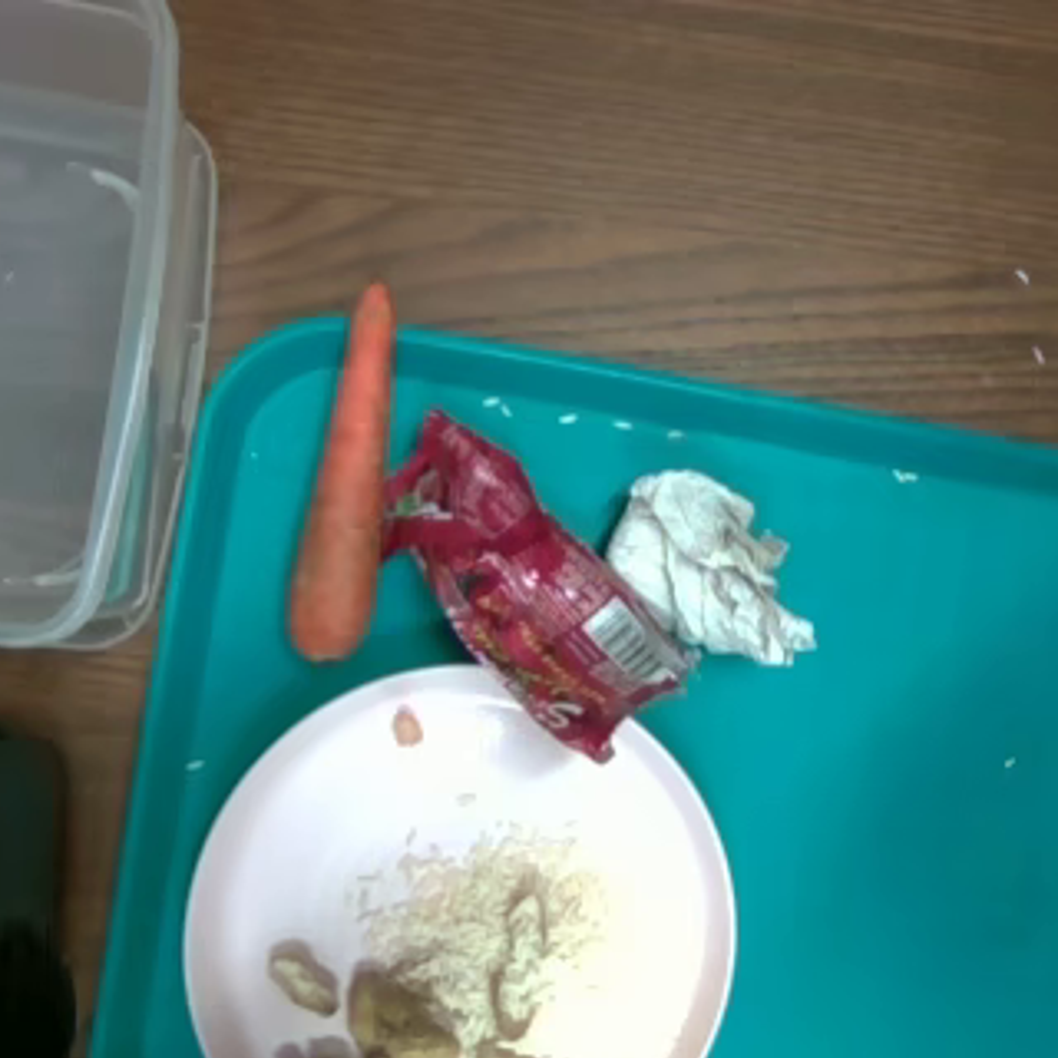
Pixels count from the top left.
Is the white tissue too wide for a parallel gripper with a 3 cm stroke?
1) No
2) Yes
2
To bring the white tissue to the plate near 352,798, should the robot move it toward the left or the right side of the image?
1) left
2) right
1
Down or up in the picture: which way must the plate near 352,798 go to end up at the white tissue?
1) up
2) down
1
